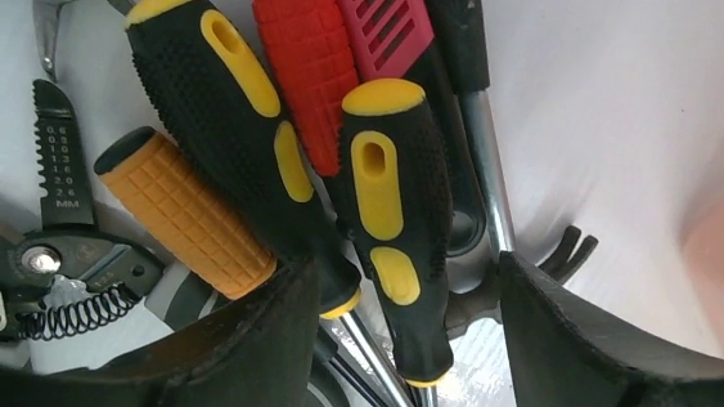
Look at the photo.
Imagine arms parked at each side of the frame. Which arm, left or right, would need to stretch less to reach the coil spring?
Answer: Left
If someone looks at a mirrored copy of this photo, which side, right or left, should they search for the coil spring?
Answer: Right
